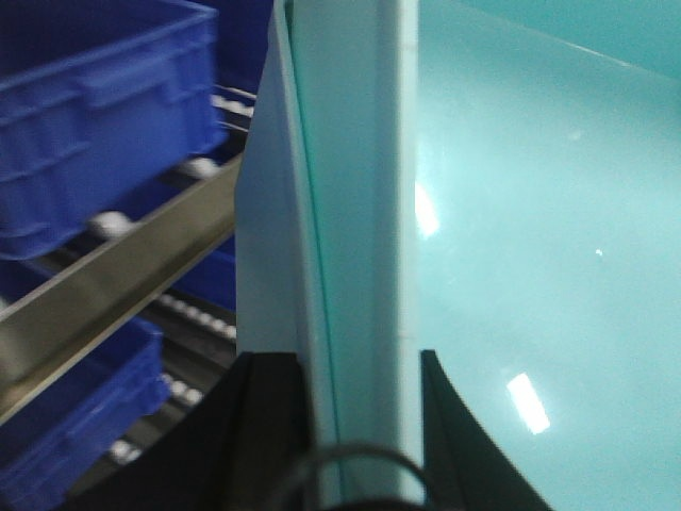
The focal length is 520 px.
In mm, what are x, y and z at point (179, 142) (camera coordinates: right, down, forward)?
(-172, -105, 611)

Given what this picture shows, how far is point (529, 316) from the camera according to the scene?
208 millimetres

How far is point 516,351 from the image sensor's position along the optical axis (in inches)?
7.93

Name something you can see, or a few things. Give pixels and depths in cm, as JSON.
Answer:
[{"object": "teal bin wall", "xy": [350, 214], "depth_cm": 10.9}]

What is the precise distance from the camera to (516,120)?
227 mm

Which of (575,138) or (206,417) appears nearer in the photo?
(206,417)

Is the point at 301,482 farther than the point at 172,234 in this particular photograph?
No

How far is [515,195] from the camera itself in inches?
8.68

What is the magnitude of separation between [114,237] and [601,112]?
434mm

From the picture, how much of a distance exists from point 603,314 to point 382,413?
0.171 m

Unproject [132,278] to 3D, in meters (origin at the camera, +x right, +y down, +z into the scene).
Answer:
(-0.200, 0.047, 0.541)

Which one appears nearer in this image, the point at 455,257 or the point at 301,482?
the point at 301,482

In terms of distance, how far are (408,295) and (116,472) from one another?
49 mm

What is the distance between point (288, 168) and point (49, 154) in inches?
15.82

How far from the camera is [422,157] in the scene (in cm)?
21.1

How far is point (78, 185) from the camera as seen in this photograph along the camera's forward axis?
500 mm

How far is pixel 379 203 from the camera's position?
9.5cm

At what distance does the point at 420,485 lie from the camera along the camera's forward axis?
81 millimetres
